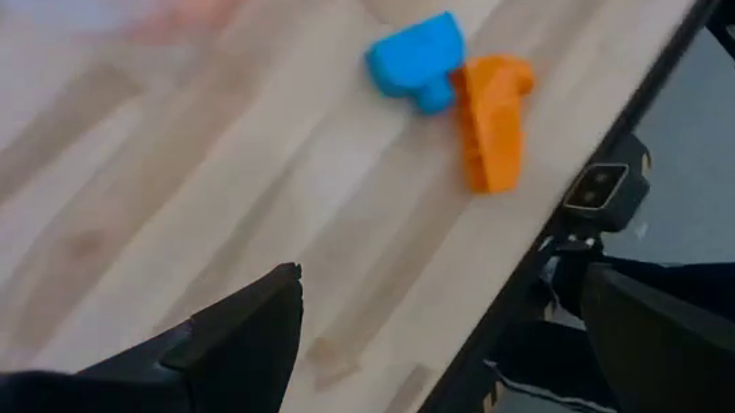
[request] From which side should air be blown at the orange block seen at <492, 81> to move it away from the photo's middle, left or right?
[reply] left
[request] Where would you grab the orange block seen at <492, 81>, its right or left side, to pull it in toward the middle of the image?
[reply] left
